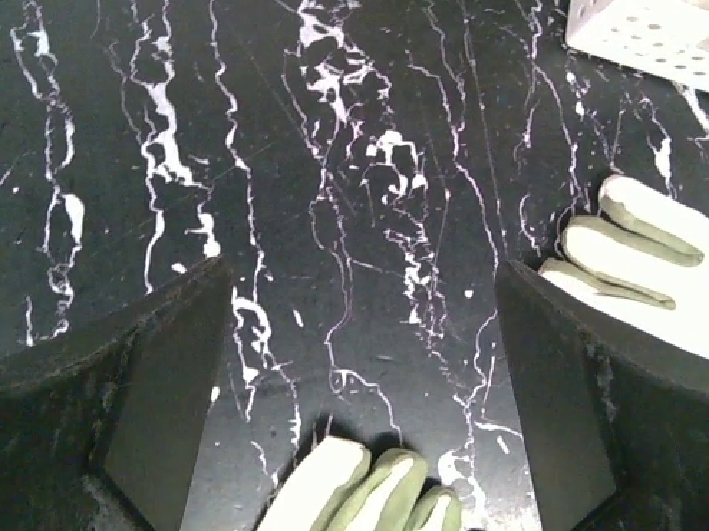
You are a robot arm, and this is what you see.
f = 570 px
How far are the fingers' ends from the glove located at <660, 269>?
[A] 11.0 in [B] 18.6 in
[A] 11.0 in
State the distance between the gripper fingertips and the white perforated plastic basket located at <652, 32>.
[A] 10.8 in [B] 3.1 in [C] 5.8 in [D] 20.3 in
[A] 10.8 in
